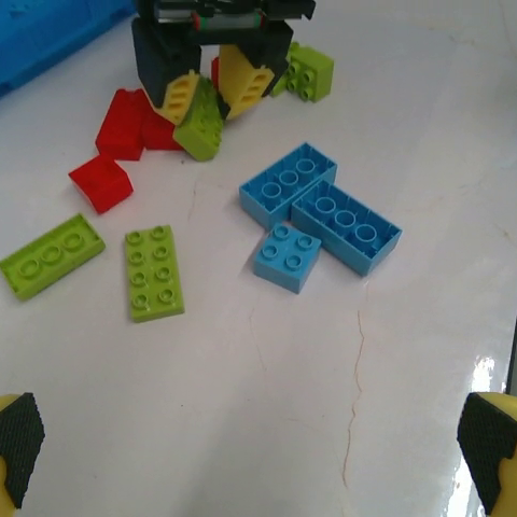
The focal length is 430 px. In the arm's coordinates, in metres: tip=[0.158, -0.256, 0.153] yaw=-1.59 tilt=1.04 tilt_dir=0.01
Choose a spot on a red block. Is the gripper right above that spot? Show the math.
Red block: at (101, 180)
Going straight down, the gripper lands at: (263, 485)
Gap right in the picture ≈ -0.106 m
Gap up in the picture ≈ 0.187 m
Picture right, in the arm's axes = (cos(yaw), sin(yaw)) = (cos(-1.59), sin(-1.59)) = (-0.019, -1.000)
Picture up, in the arm's axes = (-sin(yaw), cos(yaw)) = (1.000, -0.019)
Move = gap right × picture right + gap up × picture up = -0.106 × (-0.019, -1.000) + 0.187 × (1.000, -0.019) = (0.189, 0.102) m
New position = tip + move = (0.158, -0.256) + (0.189, 0.102) = (0.347, -0.154) m
Length of the move = √(0.189² + 0.102²) = 0.215 m
Lined up (within 0.02 m)? 0.215 ≥ 0.02, so no
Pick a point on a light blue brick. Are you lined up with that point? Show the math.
Light blue brick: at (285, 257)
Going straight down, the gripper lands at: (263, 485)
Gap right in the picture ≈ 0.018 m
Gap up in the picture ≈ 0.120 m
Picture right, in the arm's axes = (cos(yaw), sin(yaw)) = (cos(-1.59), sin(-1.59)) = (-0.019, -1.000)
Picture up, in the arm's axes = (-sin(yaw), cos(yaw)) = (1.000, -0.019)
Move = gap right × picture right + gap up × picture up = 0.018 × (-0.019, -1.000) + 0.120 × (1.000, -0.019) = (0.120, -0.020) m
New position = tip + move = (0.158, -0.256) + (0.120, -0.020) = (0.278, -0.276) m
Length of the move = √(0.120² + (-0.020)²) = 0.122 m
Lined up (within 0.02 m)? 0.122 ≥ 0.02, so no
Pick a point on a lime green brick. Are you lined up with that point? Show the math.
Lime green brick: at (56, 253)
Going straight down, the gripper lands at: (263, 485)
Gap right in the picture ≈ -0.133 m
Gap up in the picture ≈ 0.136 m
Picture right, in the arm's axes = (cos(yaw), sin(yaw)) = (cos(-1.59), sin(-1.59)) = (-0.019, -1.000)
Picture up, in the arm's axes = (-sin(yaw), cos(yaw)) = (1.000, -0.019)
Move = gap right × picture right + gap up × picture up = -0.133 × (-0.019, -1.000) + 0.136 × (1.000, -0.019) = (0.139, 0.130) m
New position = tip + move = (0.158, -0.256) + (0.139, 0.130) = (0.297, -0.126) m
Length of the move = √(0.139² + 0.130²) = 0.190 m
Lined up (within 0.02 m)? 0.190 ≥ 0.02, so no
